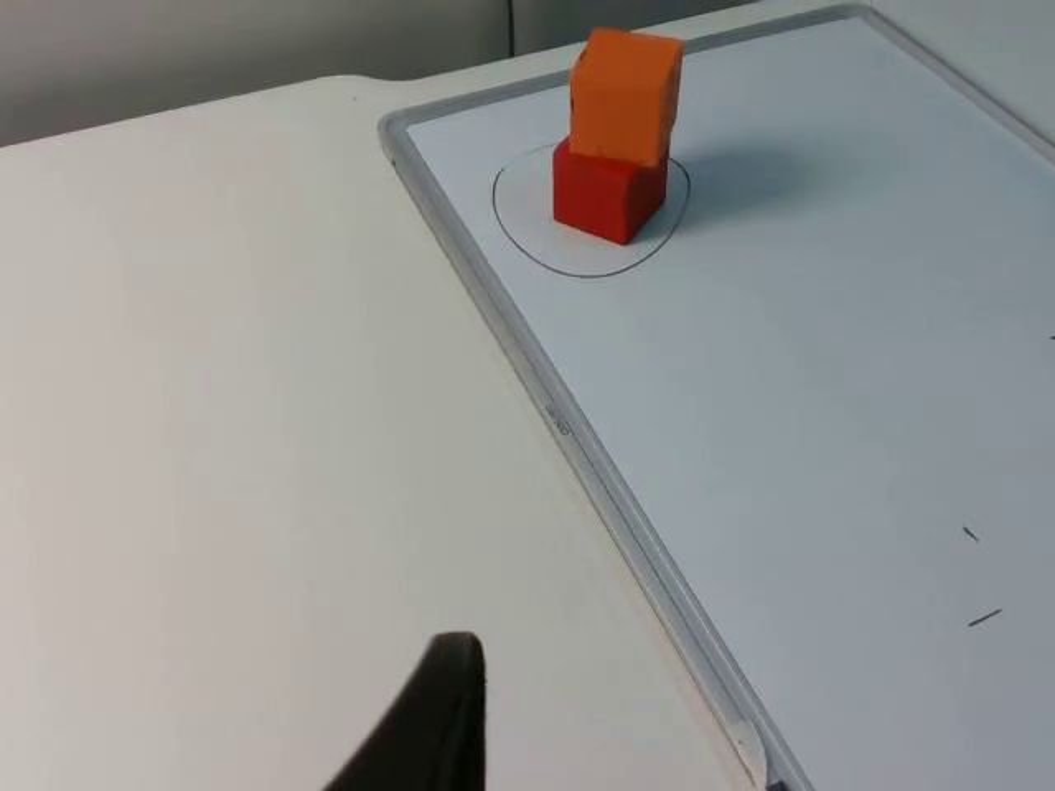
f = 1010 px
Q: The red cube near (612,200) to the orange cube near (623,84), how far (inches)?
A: around 2.6 inches
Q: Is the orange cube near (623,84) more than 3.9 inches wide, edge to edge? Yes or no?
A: no
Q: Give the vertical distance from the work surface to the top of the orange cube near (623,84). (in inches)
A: around 4.3 inches
